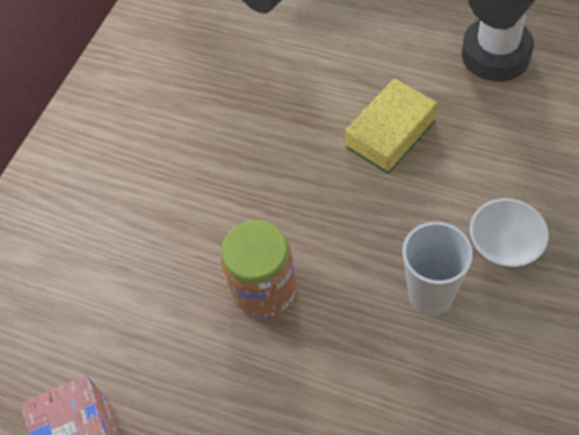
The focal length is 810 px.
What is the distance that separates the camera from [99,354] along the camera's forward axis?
2.925 feet

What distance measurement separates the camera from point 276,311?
0.89 m

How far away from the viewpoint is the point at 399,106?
0.98 meters

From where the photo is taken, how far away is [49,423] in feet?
2.55

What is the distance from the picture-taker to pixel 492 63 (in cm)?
100.5

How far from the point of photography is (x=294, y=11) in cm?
112.4

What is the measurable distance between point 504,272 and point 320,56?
38.4 cm

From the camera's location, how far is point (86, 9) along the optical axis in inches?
53.71

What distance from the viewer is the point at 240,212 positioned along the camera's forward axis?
966 mm

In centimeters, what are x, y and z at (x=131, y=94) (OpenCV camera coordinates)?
(-20.7, -16.2, 107.1)

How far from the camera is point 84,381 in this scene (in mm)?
795

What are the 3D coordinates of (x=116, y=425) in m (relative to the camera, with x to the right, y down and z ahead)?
(-0.176, 0.211, 0.851)

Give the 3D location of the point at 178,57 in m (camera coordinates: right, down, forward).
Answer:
(-0.151, -0.217, 1.098)

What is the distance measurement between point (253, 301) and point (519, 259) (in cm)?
29.8
